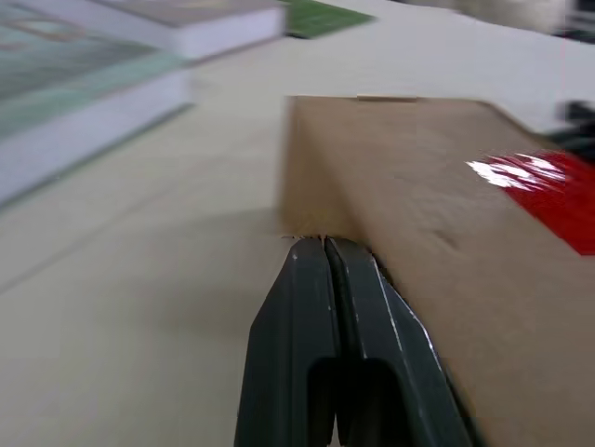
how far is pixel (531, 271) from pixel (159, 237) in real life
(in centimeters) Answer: 12.9 cm
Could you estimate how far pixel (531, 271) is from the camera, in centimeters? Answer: 8.6 cm
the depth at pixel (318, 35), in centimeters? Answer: 38.2 cm
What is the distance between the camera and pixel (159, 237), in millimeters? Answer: 149 mm
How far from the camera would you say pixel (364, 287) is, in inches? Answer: 2.7 in
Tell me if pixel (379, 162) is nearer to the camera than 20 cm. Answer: yes
